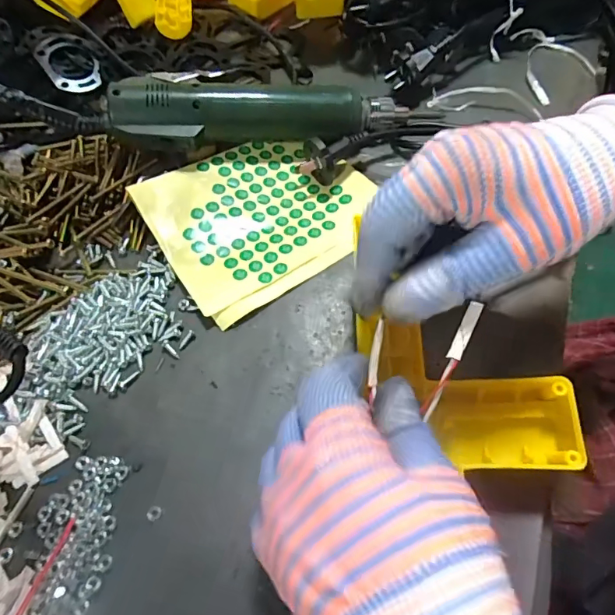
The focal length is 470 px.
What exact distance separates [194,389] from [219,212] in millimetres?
131

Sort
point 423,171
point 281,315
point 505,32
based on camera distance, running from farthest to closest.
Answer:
point 505,32 → point 281,315 → point 423,171

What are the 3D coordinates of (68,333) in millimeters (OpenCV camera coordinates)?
(-148, 16, 289)

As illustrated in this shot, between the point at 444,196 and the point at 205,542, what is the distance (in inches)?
7.88

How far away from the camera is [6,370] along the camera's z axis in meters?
0.28

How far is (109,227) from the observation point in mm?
340

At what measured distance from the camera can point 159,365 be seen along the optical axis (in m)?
0.28

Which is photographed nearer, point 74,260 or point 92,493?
point 92,493

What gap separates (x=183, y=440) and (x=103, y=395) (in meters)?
0.06

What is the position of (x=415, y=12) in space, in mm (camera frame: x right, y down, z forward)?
(92, -253, 401)

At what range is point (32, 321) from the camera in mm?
295

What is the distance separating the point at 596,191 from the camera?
0.18m

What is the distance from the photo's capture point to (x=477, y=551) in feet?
0.46

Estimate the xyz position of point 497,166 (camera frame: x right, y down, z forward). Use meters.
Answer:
(0.073, -0.054, 0.180)

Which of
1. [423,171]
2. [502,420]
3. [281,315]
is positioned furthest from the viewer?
[281,315]

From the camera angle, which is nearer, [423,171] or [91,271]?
[423,171]

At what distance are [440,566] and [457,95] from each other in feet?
1.19

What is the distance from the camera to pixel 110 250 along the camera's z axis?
0.33 meters

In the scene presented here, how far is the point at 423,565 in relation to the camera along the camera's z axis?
0.13 metres

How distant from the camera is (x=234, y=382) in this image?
276 mm

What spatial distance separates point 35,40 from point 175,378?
36.3cm

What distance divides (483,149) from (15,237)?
1.021 ft

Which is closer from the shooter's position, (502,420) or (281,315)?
(502,420)
